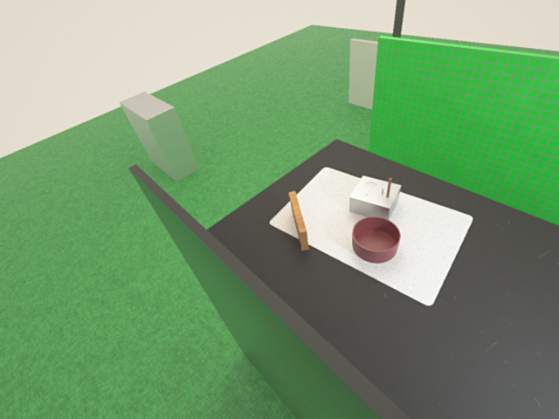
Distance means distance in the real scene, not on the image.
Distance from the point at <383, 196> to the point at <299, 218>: 10.4 inches
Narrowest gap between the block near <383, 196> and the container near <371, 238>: 1.2 inches
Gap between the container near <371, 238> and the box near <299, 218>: 4.8 inches
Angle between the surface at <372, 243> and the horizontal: 0 deg
